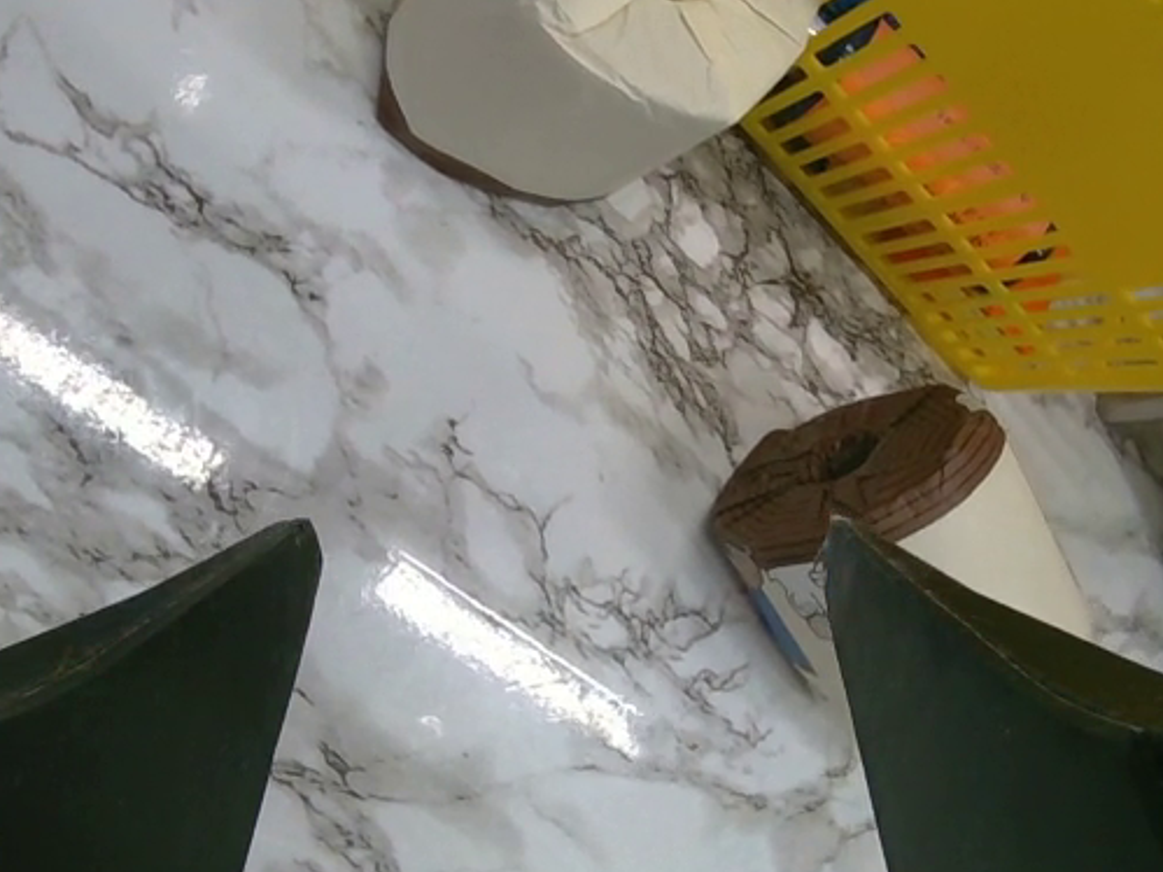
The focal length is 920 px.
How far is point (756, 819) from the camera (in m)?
0.393
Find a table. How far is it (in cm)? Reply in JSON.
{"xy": [574, 539], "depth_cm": 36.0}
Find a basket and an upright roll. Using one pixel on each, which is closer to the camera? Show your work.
Basket: pixel (1066, 92), depth ≈ 30.8 cm
Upright roll: pixel (600, 12), depth ≈ 25.3 cm
Comparison: 25.3 < 30.8
Answer: upright roll
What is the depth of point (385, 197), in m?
0.333
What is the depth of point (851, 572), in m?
0.134
